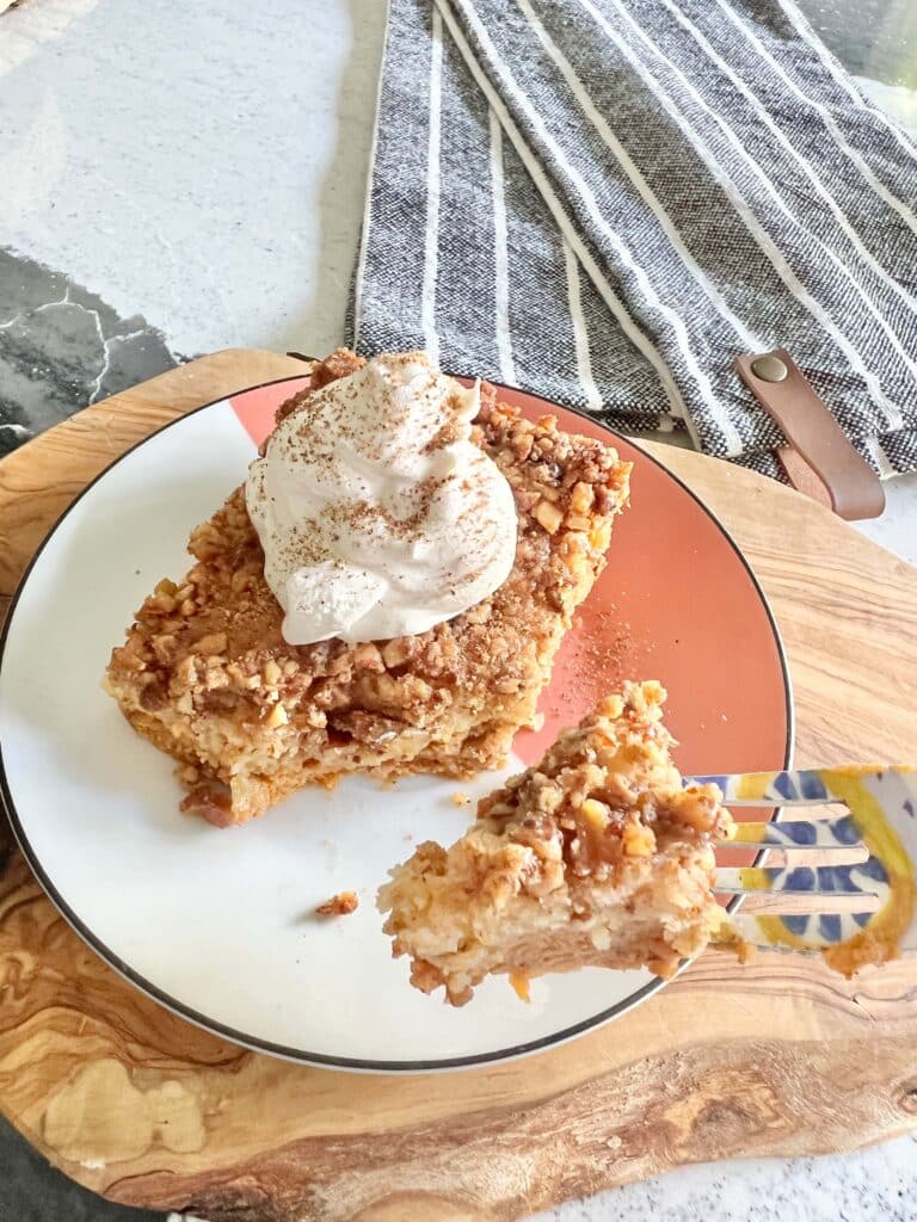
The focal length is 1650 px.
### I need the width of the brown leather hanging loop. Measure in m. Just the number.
0.017

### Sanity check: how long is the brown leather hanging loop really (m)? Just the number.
0.048

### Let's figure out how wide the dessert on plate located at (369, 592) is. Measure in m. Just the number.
0.074

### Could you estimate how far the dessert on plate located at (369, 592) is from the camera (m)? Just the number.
0.307

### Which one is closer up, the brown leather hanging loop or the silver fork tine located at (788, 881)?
silver fork tine

